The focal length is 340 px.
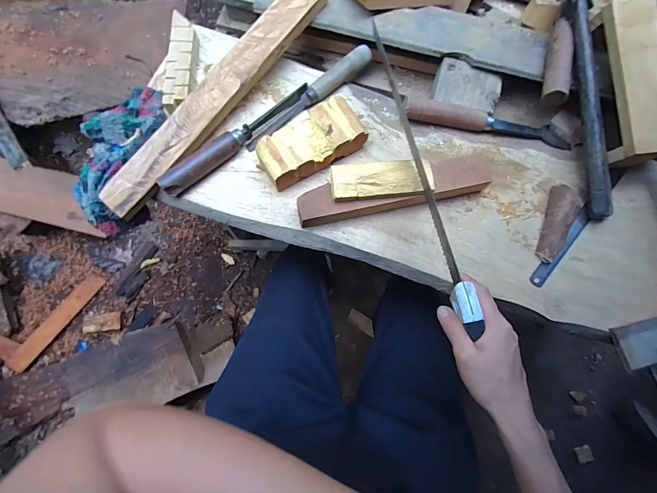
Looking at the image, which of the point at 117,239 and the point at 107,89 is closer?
the point at 107,89

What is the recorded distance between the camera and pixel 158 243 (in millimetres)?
1129

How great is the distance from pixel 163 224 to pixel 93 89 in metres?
0.428

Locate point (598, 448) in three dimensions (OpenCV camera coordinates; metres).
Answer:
(0.783, 0.586, 0.982)

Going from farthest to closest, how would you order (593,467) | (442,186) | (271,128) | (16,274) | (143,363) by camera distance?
1. (16,274)
2. (593,467)
3. (143,363)
4. (271,128)
5. (442,186)

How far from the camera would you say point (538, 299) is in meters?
0.453

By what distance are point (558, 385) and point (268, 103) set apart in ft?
3.732

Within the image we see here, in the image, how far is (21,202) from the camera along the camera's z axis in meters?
1.018

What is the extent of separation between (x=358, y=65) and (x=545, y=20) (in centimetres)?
30.0

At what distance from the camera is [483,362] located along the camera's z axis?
12.91 inches

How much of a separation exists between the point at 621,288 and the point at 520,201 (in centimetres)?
17.4

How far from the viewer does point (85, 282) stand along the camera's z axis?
1087 mm

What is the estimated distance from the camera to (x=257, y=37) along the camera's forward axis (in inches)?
19.19

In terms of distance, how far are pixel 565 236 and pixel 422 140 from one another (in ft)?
0.783

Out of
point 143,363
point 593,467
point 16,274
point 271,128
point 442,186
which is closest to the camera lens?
point 442,186

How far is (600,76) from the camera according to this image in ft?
1.545

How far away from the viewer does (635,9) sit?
432 millimetres

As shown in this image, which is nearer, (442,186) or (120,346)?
(442,186)

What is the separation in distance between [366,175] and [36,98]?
3.109 ft

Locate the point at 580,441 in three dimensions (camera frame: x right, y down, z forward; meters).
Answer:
(0.735, 0.569, 0.988)

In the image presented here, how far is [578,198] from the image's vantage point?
495 millimetres

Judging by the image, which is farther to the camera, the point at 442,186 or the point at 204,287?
the point at 204,287

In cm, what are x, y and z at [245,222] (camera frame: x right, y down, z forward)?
(-11.8, -3.4, 48.1)
